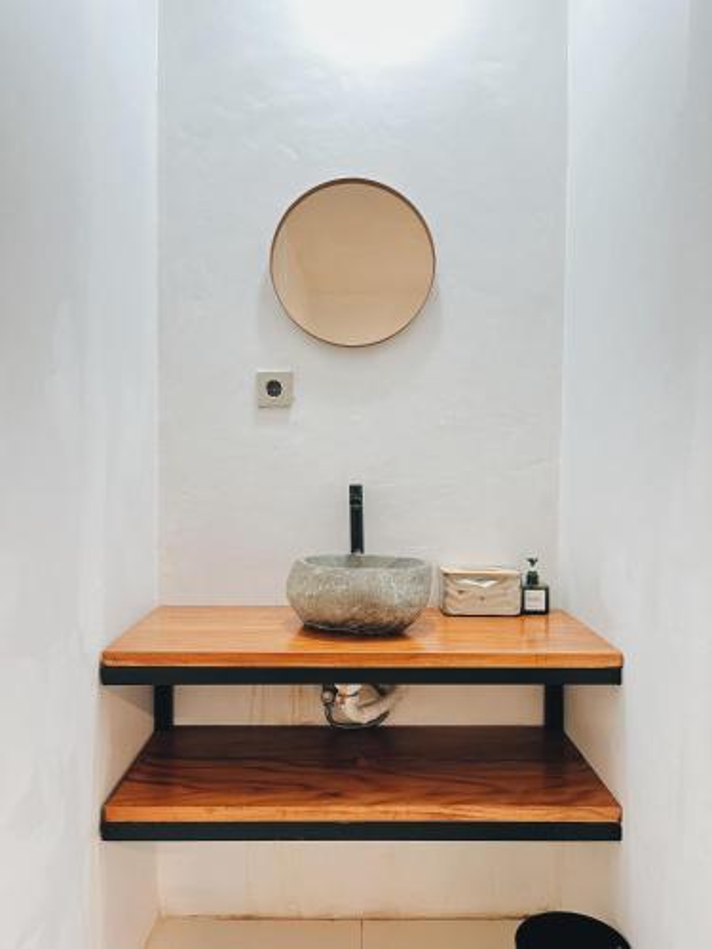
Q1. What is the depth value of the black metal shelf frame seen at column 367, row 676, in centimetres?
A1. 202.2 cm.

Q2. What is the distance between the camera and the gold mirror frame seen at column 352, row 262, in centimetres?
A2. 244.0 cm.

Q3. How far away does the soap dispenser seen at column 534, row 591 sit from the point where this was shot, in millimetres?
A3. 2361 mm.

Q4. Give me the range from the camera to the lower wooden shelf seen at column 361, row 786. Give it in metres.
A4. 2.129 m.

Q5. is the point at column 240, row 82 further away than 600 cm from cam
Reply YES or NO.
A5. NO.

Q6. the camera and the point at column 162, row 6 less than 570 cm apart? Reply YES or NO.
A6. YES.

